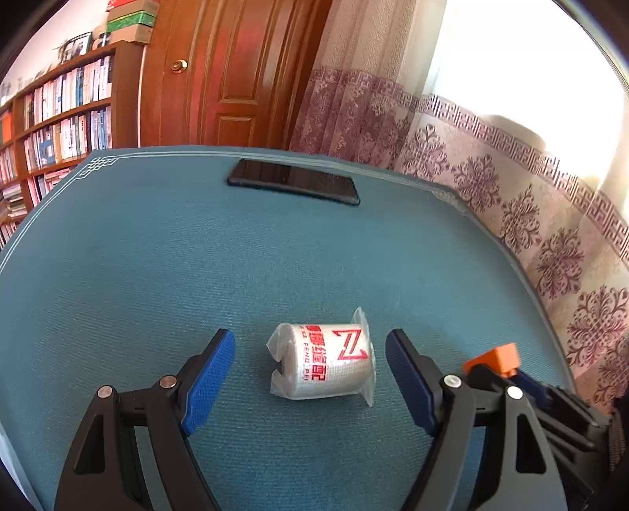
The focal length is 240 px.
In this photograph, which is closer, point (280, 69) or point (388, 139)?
point (388, 139)

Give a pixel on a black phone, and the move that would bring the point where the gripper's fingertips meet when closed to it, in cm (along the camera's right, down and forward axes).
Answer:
(293,185), offset (-1.9, -13.5, 14.6)

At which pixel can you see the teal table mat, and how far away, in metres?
[157,275], 0.155 metres

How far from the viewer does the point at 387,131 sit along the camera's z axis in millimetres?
570

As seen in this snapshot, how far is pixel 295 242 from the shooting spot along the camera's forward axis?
0.698ft

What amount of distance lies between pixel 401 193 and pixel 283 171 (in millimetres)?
196

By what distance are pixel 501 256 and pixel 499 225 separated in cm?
11.1

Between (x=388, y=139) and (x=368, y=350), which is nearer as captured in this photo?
(x=368, y=350)

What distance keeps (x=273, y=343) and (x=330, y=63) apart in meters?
0.772

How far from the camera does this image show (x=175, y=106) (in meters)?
0.800

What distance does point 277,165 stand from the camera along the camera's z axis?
1.027 feet

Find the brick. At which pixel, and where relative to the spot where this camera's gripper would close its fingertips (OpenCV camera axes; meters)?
[495,355], offset (0.119, 0.021, -0.018)

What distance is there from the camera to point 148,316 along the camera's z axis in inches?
5.12

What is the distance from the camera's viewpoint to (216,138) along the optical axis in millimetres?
972

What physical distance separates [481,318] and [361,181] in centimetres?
26.1

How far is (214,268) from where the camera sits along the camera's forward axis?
17.2 cm

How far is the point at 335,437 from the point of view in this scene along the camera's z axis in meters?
0.106

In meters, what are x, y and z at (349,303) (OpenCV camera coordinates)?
(0.030, 0.026, 0.176)

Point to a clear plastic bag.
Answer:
(322, 364)

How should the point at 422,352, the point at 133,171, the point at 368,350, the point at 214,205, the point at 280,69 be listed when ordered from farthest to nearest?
1. the point at 280,69
2. the point at 133,171
3. the point at 214,205
4. the point at 422,352
5. the point at 368,350

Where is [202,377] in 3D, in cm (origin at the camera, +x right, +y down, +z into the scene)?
(-3.9, 3.9, 7.4)
